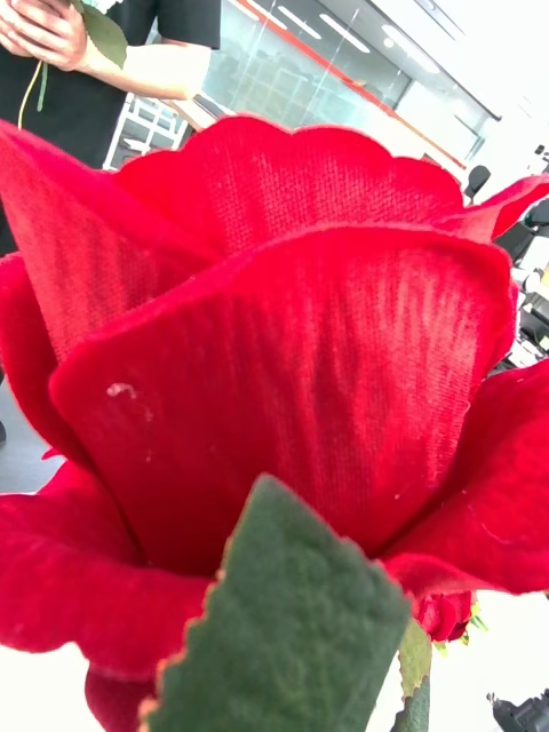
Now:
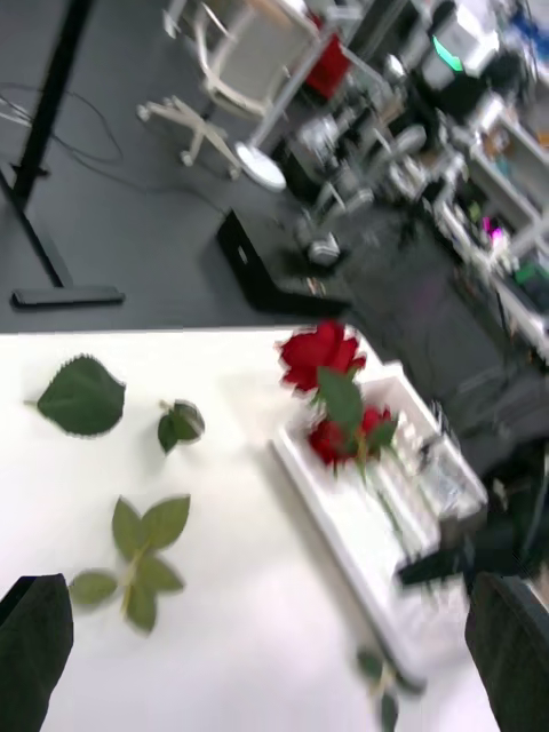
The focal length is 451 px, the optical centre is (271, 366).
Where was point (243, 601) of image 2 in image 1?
out of view
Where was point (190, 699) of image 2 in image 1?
out of view
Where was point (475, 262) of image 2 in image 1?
out of view
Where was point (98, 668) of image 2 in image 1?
out of view
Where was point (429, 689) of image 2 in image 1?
out of view
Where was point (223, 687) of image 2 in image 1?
out of view
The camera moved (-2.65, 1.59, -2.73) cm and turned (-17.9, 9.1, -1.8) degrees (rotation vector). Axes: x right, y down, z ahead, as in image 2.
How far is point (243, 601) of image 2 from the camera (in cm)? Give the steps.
Same point in image 1: out of view, so can't triangulate
Depth ≈ 47.9 cm
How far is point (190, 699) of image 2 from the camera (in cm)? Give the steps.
Same point in image 1: out of view, so can't triangulate
Depth ≈ 39.2 cm
